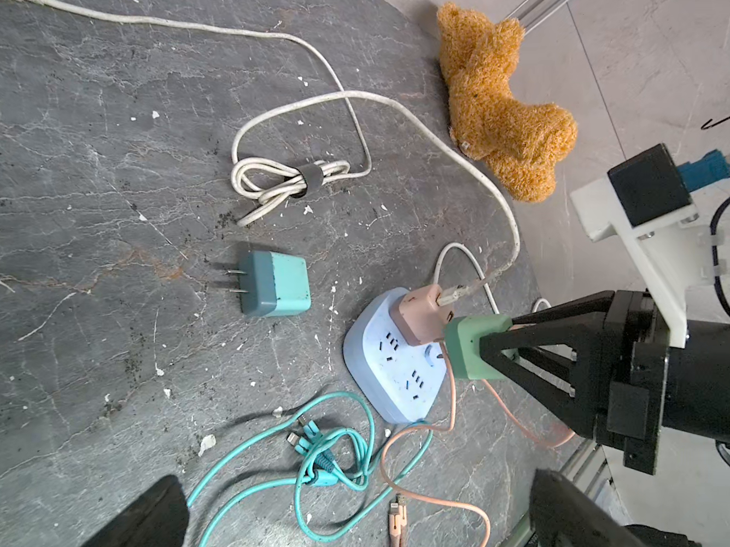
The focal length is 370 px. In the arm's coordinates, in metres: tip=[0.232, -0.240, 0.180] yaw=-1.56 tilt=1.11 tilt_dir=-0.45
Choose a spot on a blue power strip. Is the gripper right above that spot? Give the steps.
Blue power strip: pixel (397, 371)
Where the gripper would land: (166, 493)
Offset right in the image ~ 0.158 m
Offset up in the image ~ 0.085 m
Image right, in the arm's axes = (cos(yaw), sin(yaw)) = (cos(-1.56), sin(-1.56)) = (0.011, -1.000)
Image up, in the arm's axes = (-sin(yaw), cos(yaw)) = (1.000, 0.011)
Move = offset right * image right + offset up * image up = 0.158 * (0.011, -1.000) + 0.085 * (1.000, 0.011) = (0.087, -0.157) m
Target = tip + move = (0.232, -0.240) + (0.087, -0.157) = (0.319, -0.397) m
Length of the move = sqrt(0.087**2 + (-0.157)**2) = 0.179 m
Lined up (within 0.02 m)? 0.179 >= 0.02, so no
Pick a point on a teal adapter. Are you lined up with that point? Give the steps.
Teal adapter: pixel (273, 274)
Where the gripper would land: (166, 493)
Offset right in the image ~ 0.033 m
Offset up in the image ~ 0.130 m
Image right, in the arm's axes = (cos(yaw), sin(yaw)) = (cos(-1.56), sin(-1.56)) = (0.011, -1.000)
Image up, in the arm's axes = (-sin(yaw), cos(yaw)) = (1.000, 0.011)
Move = offset right * image right + offset up * image up = 0.033 * (0.011, -1.000) + 0.130 * (1.000, 0.011) = (0.130, -0.032) m
Target = tip + move = (0.232, -0.240) + (0.130, -0.032) = (0.362, -0.272) m
Length of the move = sqrt(0.130**2 + (-0.032)**2) = 0.134 m
Lined up (within 0.02 m)? 0.134 >= 0.02, so no
